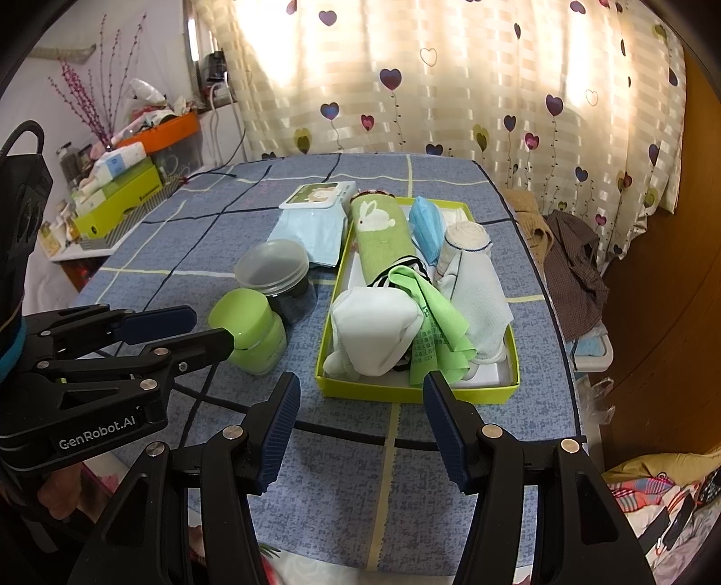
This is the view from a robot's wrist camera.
1. Given 8 centimetres, is the yellow-green tray at (406, 394) nearer the camera than that? Format: JSON
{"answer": false}
2. Which one is less deep in the scene, the light green cloth at (440, 324) or the green rabbit towel roll at (379, 230)? Format: JSON
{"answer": "light green cloth"}
3. Can you estimate how far the yellow-green tray at (406, 394) is from the white waffle cloth at (480, 293) in cm? A rough figure will do. Format: JSON
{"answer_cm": 8}
4. Straight-line distance, the spot at (367, 209) to the folded white cloth at (374, 324) in cm? A rough figure will do. Format: JSON
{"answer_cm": 13}
5. Which sits further from the lens, the spot at (568, 313) or the white waffle cloth at (480, 293)? Format: JSON
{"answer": "spot at (568, 313)"}
